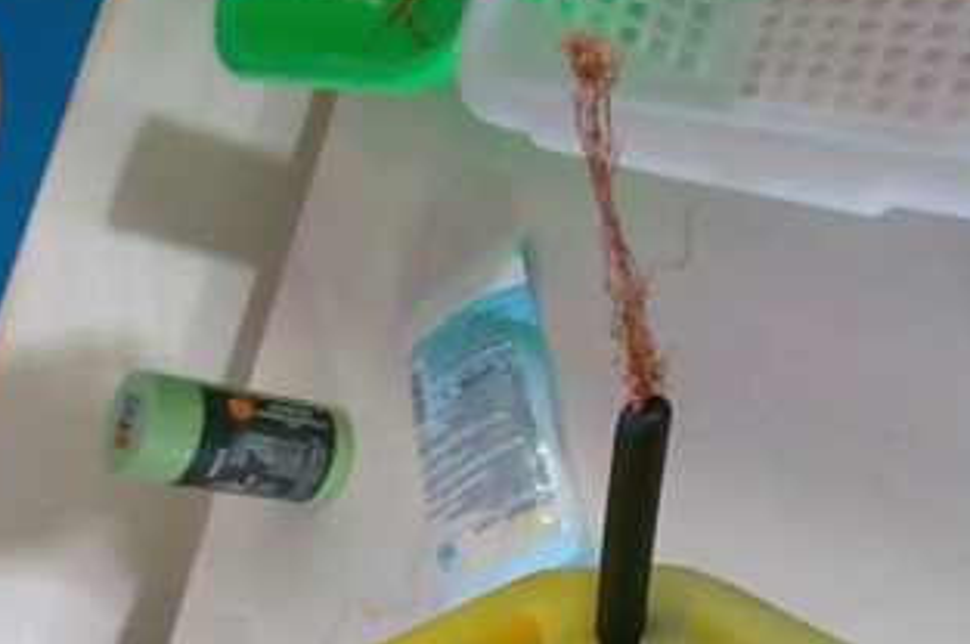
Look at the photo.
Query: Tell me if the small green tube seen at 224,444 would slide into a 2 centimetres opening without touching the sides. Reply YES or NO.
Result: NO
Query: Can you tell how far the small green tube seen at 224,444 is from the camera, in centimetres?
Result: approximately 55.8 centimetres
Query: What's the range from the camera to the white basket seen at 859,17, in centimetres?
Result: approximately 44.4 centimetres
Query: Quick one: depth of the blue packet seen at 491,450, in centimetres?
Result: approximately 51.0 centimetres
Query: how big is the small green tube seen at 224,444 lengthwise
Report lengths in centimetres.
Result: approximately 11.5 centimetres
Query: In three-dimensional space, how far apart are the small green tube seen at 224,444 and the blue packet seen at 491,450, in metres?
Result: approximately 0.136 metres
